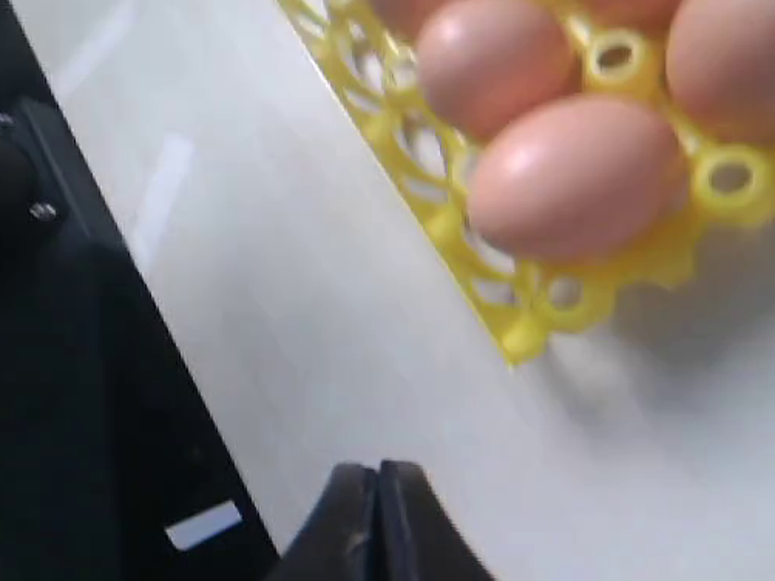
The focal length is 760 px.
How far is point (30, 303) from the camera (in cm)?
37.2
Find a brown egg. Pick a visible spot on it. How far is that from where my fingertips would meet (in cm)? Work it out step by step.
Where the fingertips would meet: pixel (380, 516), depth ~ 12.0 cm
Brown egg: pixel (494, 53), depth ~ 20.0 cm
Forward = object depth - fingertip depth = 20.0 - 12.0 = 8.0 cm
Right of the fingertips ~ 3.0 cm
Down from the fingertips ~ -10.0 cm
Total distance = sqrt(forward**2 + right**2 + down**2) = sqrt(8.0**2 + 3.0**2 + (-10.0)**2) = 13.2 cm
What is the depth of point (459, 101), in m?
0.210
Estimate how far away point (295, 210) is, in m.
0.309
